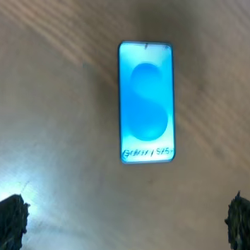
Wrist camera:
| tool tip to the phone located at (x=147, y=102) (inches) | 8.6 |
